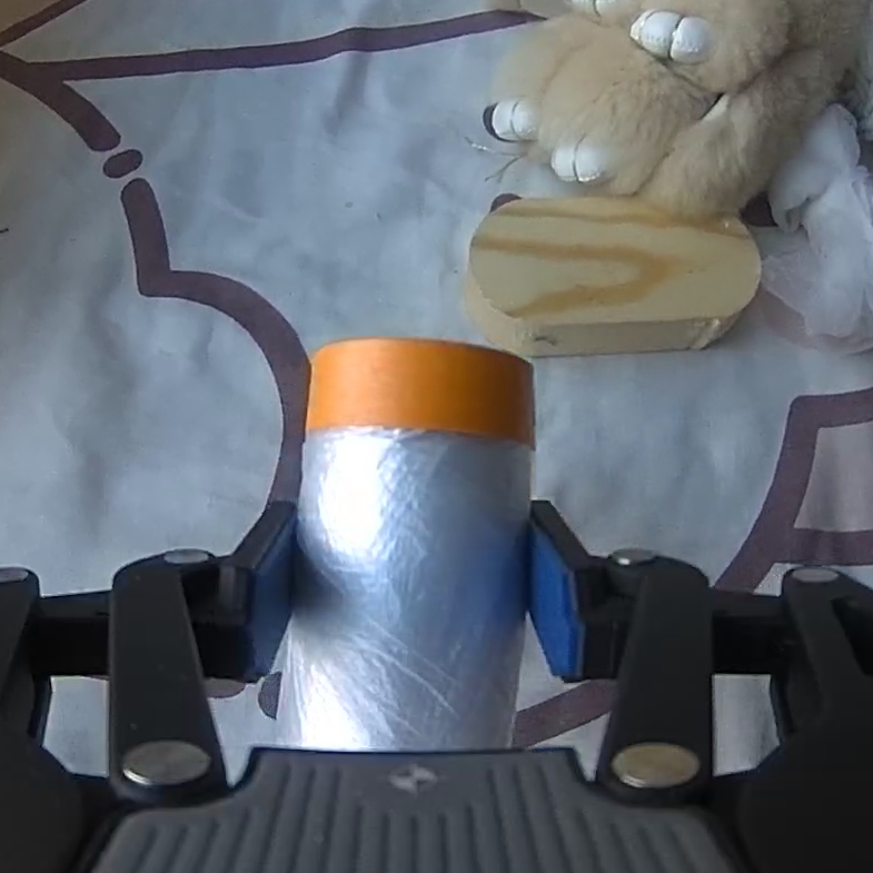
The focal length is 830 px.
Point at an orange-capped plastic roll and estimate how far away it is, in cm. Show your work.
Position in the image: (458, 388)
Edges: (310, 382), (532, 396)
Apparent span = sqrt((532 - 310)^2 + (396 - 382)^2) = 222 px
Actual span ≈ 3.8 cm
Distance from the camera = focal length * actual span / apparent span = 830 * 3.8 / 222 = 14.2 cm
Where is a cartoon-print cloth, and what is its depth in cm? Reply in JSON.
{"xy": [192, 141], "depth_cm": 29.2}
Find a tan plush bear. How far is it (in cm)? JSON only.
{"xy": [700, 37], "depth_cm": 23.2}
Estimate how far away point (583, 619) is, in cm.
10.3
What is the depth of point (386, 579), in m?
0.12
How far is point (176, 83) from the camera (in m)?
0.30
